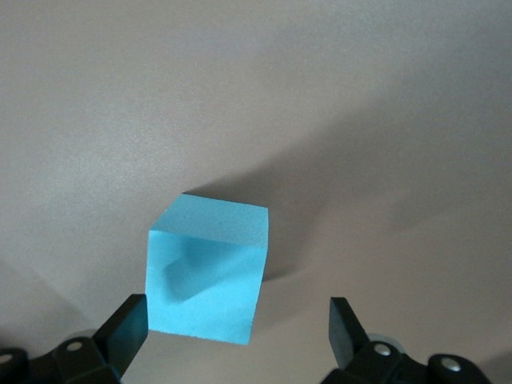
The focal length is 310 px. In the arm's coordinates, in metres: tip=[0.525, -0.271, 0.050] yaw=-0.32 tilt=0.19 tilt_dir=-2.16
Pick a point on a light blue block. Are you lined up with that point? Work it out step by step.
Light blue block: pixel (206, 272)
Spot straight below the gripper: (239, 312)
Offset right in the image: about -0.015 m
Offset up in the image: about 0.025 m
Image right, in the arm's axes = (cos(yaw), sin(yaw)) = (cos(-0.32), sin(-0.32)) = (0.949, -0.315)
Image up, in the arm's axes = (-sin(yaw), cos(yaw)) = (0.315, 0.949)
Move = offset right * image right + offset up * image up = -0.015 * (0.949, -0.315) + 0.025 * (0.315, 0.949) = (-0.006, 0.028) m
Target = tip + move = (0.525, -0.271) + (-0.006, 0.028) = (0.519, -0.243) m
Distance to move = sqrt((-0.006)^2 + 0.028^2) = 0.029 m
Lined up (within 0.02 m)? 0.029 >= 0.02, so no
